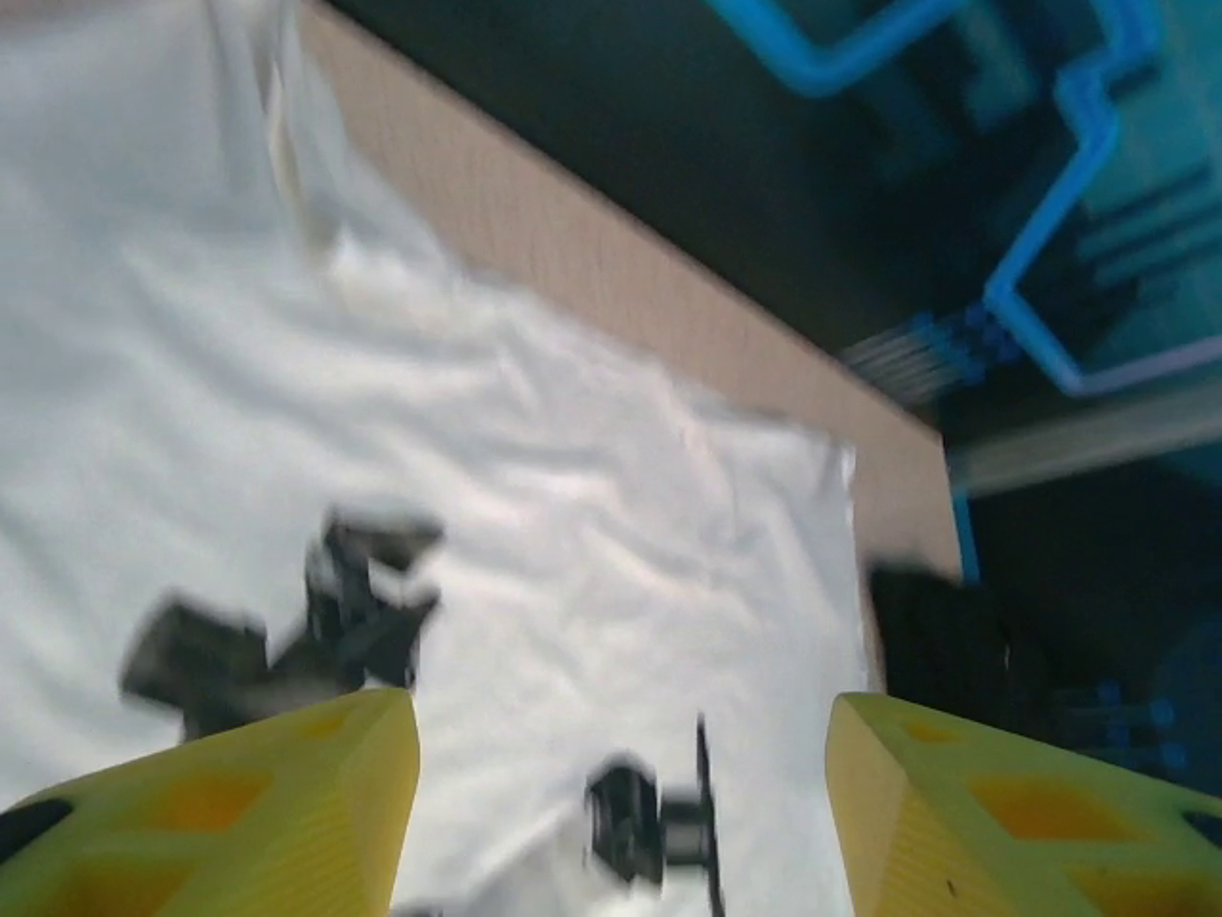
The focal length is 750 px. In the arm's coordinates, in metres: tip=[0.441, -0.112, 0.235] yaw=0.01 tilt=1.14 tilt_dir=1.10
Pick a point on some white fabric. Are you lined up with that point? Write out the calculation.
White fabric: at (243, 342)
Spot straight below the gripper: (129, 780)
Offset right in the picture: about -0.003 m
Offset up in the picture: about 0.162 m
Picture right, in the arm's axes = (cos(yaw), sin(yaw)) = (cos(0.01), sin(0.01)) = (1.000, 0.010)
Picture up, in the arm's axes = (-sin(yaw), cos(yaw)) = (-0.010, 1.000)
Move = offset right * picture right + offset up * picture up = -0.003 * (1.000, 0.010) + 0.162 * (-0.010, 1.000) = (-0.005, 0.162) m
New position = tip + move = (0.441, -0.112) + (-0.005, 0.162) = (0.436, 0.050) m
Distance to move = sqrt((-0.005)^2 + 0.162^2) = 0.162 m
Lined up (within 0.02 m)? 0.162 >= 0.02, so no
